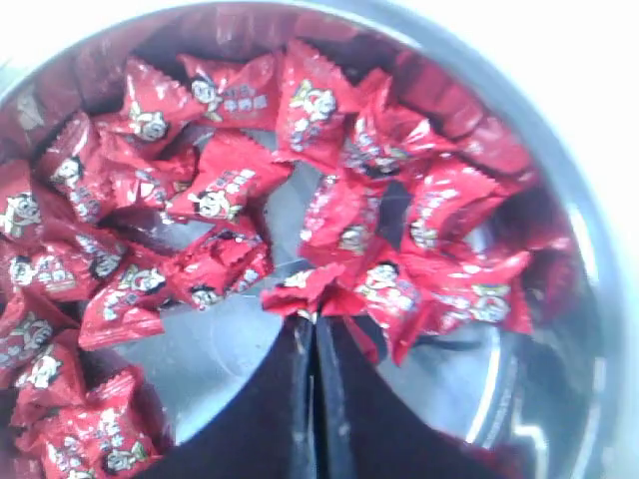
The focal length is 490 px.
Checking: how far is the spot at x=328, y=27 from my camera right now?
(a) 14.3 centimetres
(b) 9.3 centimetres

a

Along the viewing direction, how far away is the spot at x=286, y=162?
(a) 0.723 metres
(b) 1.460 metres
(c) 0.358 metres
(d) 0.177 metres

d

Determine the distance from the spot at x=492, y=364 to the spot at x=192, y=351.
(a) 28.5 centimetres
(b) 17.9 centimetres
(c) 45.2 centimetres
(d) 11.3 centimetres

d

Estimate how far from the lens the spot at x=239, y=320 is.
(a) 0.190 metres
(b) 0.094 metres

a

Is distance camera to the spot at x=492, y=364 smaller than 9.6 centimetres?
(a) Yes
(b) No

b

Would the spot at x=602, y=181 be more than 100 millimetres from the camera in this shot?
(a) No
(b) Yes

b

